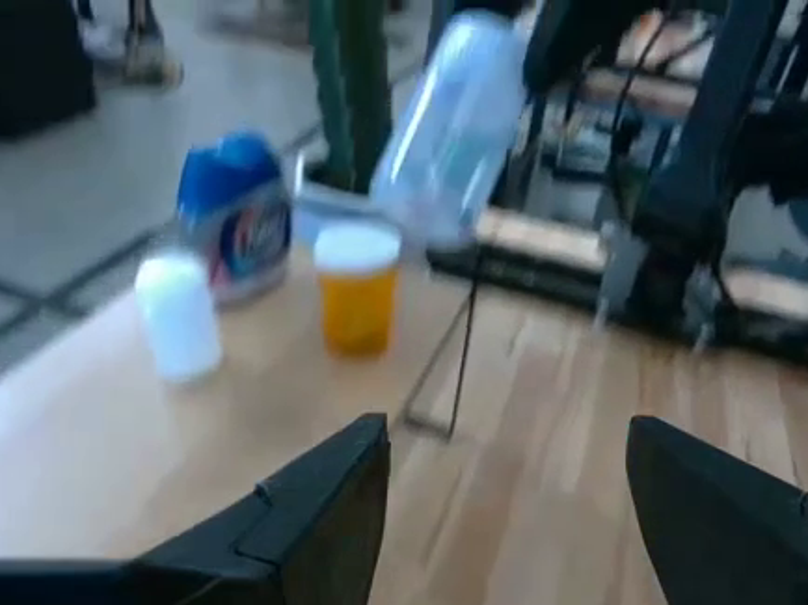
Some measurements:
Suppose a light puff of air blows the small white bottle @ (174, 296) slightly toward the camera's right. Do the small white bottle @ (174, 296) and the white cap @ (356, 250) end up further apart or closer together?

Closer together

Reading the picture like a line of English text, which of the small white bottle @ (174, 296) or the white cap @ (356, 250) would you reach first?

The small white bottle

